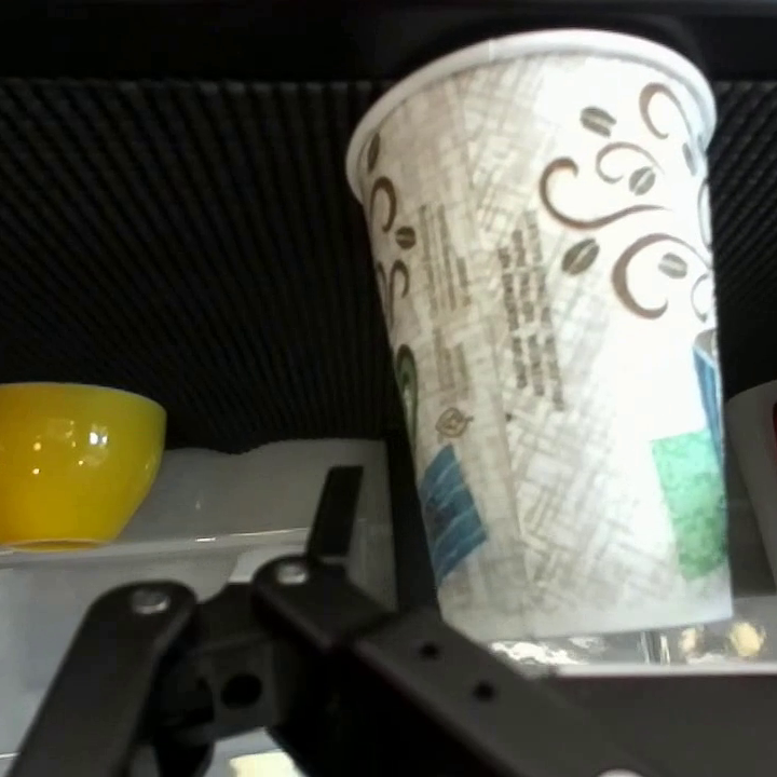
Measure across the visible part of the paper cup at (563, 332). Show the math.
Actual size ≈ 6.4 cm
Endpoints: (389, 345), (716, 321)
Apparent size = sqrt((716 - 389)^2 + (345 - 321)^2) = 328 px
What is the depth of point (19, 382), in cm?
31.9
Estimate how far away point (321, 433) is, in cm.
40.8
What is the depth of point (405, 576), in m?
0.409
